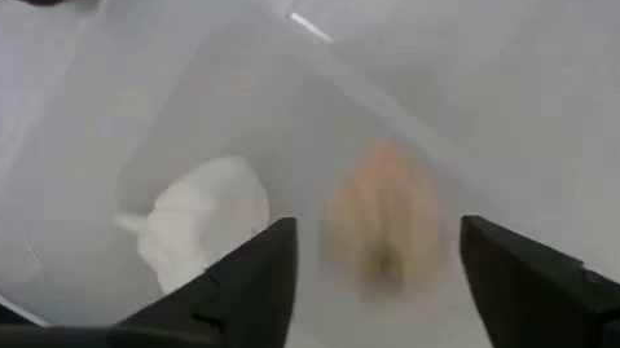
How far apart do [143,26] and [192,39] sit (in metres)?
0.022

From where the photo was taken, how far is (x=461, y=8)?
176mm

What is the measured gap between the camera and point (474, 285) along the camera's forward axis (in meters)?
0.094

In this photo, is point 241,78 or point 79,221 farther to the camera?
point 79,221

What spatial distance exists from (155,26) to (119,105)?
0.039 m

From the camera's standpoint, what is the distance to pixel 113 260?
214 mm

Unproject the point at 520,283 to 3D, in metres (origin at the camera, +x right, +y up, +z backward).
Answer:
(0.038, -0.020, -0.074)

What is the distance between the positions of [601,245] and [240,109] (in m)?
0.186

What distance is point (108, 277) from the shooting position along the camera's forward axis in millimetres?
216

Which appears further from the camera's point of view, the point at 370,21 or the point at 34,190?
the point at 34,190

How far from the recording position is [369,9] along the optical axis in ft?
0.585

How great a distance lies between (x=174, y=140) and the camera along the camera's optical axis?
197mm

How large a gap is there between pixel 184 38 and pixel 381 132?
3.80 inches

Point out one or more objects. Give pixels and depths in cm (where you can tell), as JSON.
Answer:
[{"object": "clear bin", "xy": [88, 124]}, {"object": "white garlic bulb", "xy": [206, 221], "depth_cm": 14.9}]

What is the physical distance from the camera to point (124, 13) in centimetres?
18.5

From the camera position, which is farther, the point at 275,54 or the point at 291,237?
the point at 275,54

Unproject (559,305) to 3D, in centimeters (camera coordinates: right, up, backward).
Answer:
(3.9, -2.1, -6.3)

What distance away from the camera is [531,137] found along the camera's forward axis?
0.612ft
